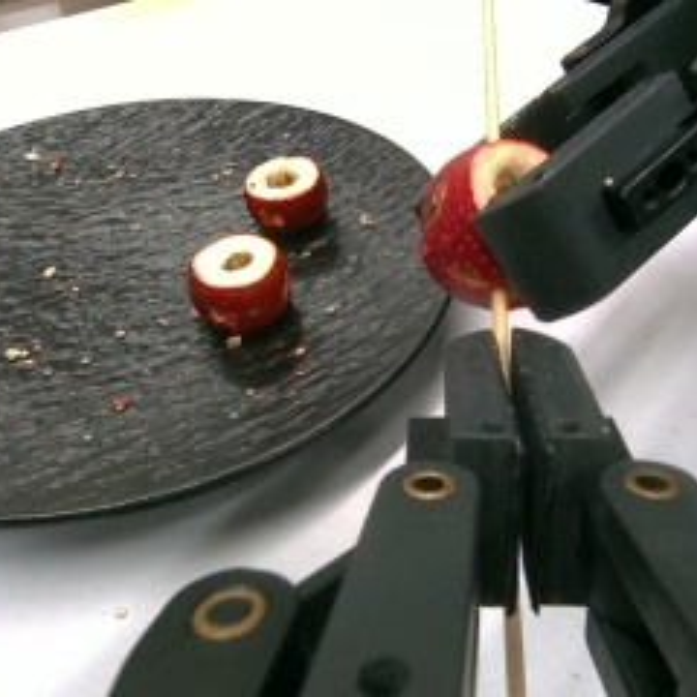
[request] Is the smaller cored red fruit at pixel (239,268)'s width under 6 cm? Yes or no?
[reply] Yes.
